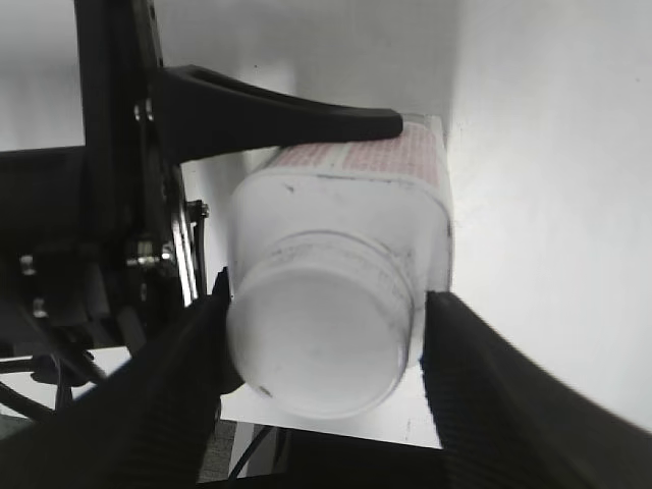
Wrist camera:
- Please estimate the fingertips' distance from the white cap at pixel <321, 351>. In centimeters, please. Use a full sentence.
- The gap from the gripper tips to the white cap at pixel <321, 351> is around 2.5 centimeters.
